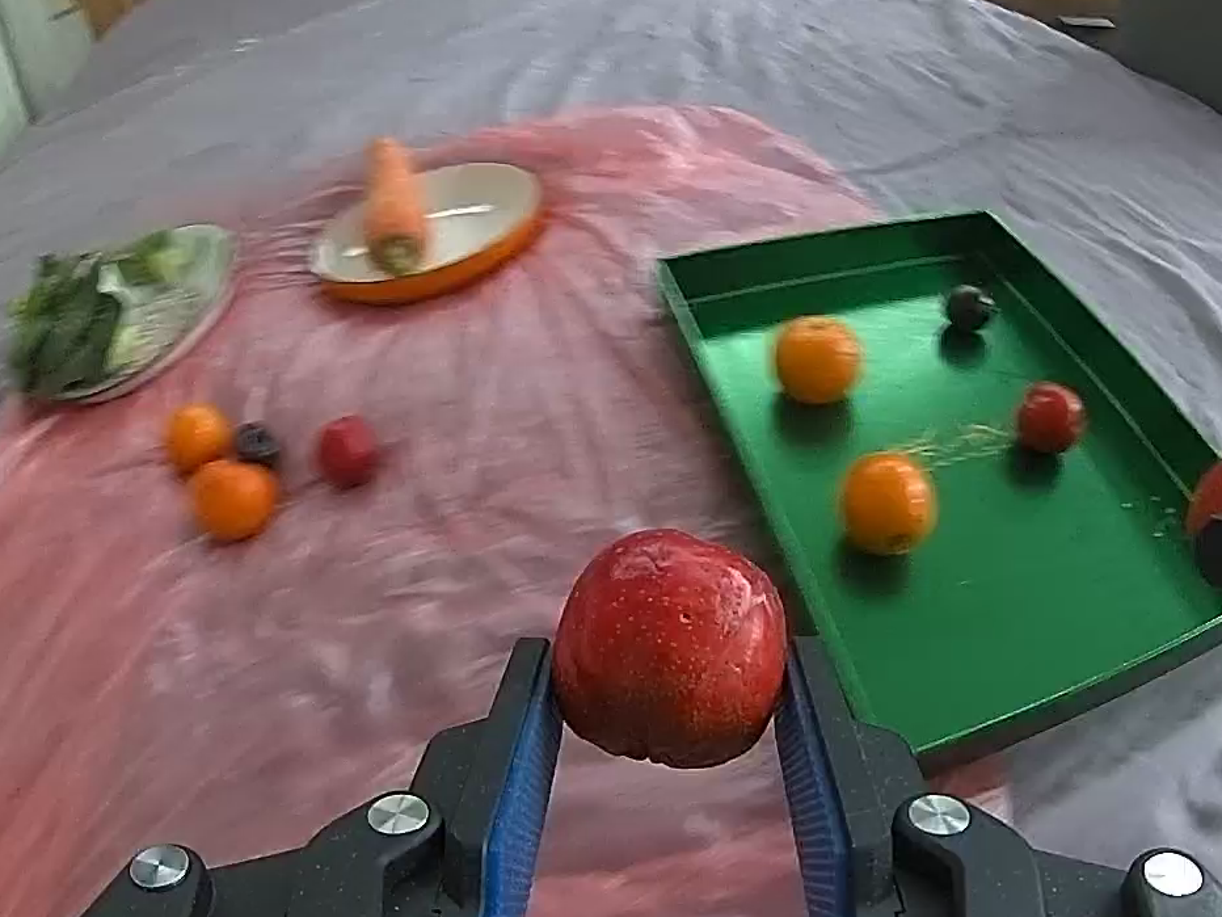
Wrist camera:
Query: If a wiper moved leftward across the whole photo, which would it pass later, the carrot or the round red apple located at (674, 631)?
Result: the carrot
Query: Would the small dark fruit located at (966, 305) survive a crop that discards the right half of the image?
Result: no
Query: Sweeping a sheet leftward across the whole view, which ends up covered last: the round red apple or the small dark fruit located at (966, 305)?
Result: the round red apple
